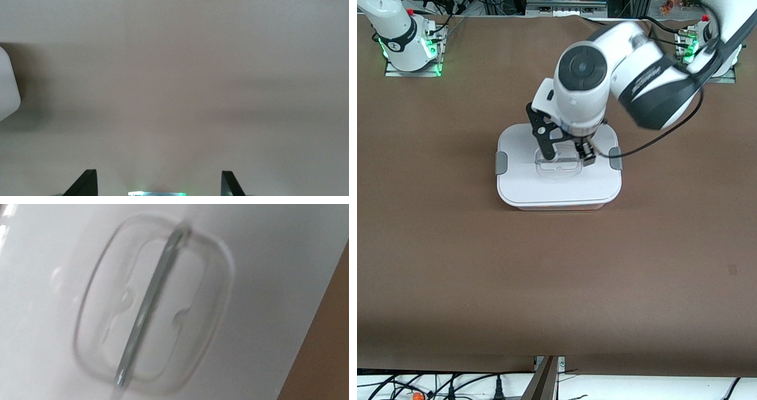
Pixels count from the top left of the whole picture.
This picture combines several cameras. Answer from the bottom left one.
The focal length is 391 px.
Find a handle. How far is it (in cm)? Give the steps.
Position in the image: (149, 305)
Edges: (118, 387), (182, 226)
Span in pixels = √((182 - 118)² + (387 - 226)²) = 173 px
Physical span ≈ 12.6 cm
Depth = focal length × physical span / span in pixels = 391 × 12.6 / 173 = 28.5 cm
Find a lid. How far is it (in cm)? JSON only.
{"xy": [247, 207], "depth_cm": 27.5}
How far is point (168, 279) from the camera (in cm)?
27.9
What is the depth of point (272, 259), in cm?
28.5
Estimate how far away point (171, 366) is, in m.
0.295
